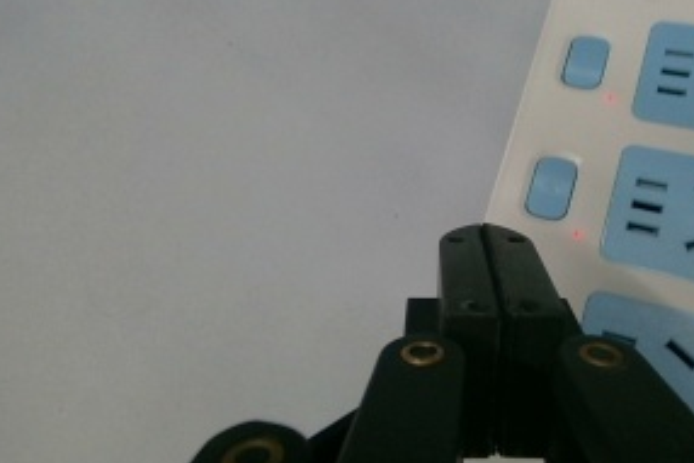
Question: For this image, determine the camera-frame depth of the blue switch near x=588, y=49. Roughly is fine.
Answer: Looks like 15 centimeters.

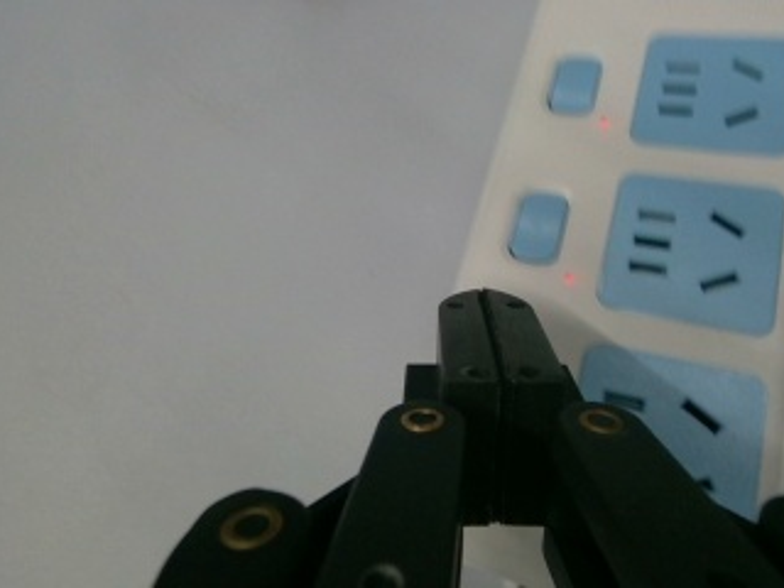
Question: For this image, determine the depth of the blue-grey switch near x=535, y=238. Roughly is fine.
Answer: Looks like 12 centimeters.

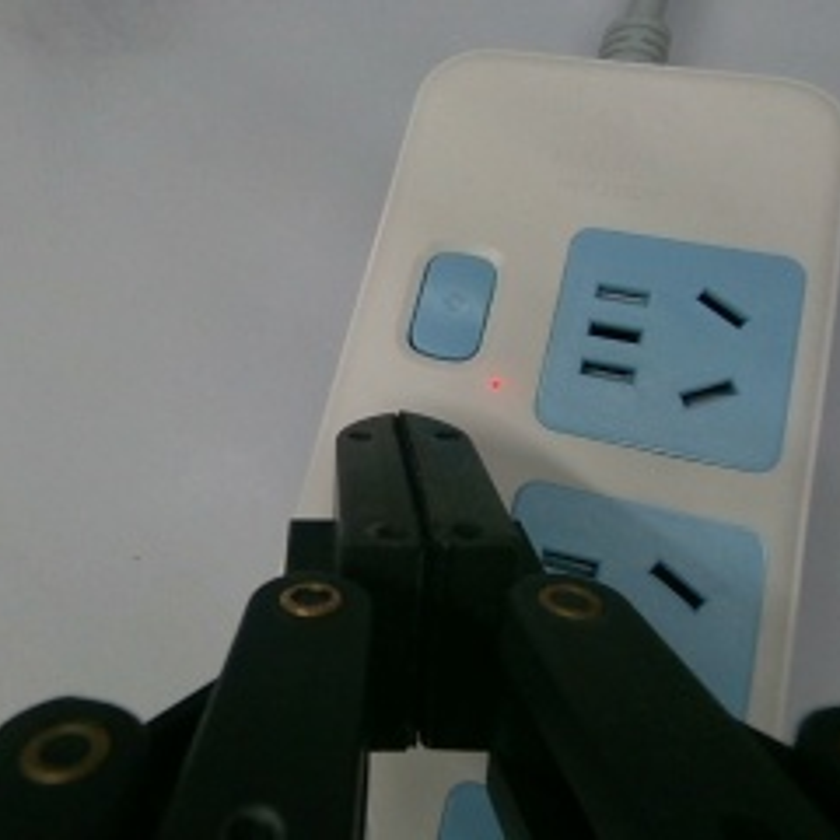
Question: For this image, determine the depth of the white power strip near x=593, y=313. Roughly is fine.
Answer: Looks like 11 centimeters.

